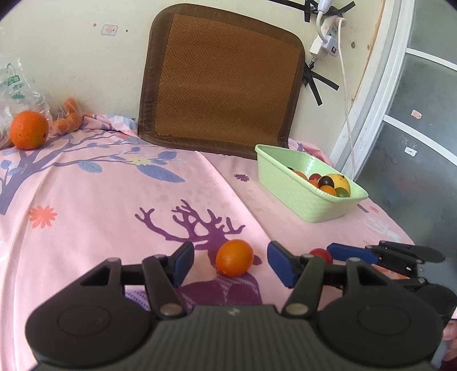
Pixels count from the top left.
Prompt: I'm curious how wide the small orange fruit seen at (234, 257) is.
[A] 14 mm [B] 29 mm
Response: B

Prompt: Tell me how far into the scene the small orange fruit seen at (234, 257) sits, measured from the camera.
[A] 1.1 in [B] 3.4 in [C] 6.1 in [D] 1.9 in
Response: C

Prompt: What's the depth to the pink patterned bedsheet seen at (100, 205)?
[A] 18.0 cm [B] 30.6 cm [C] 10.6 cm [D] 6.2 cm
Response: A

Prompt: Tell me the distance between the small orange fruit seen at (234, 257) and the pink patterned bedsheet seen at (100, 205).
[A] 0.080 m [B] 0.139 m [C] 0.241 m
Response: B

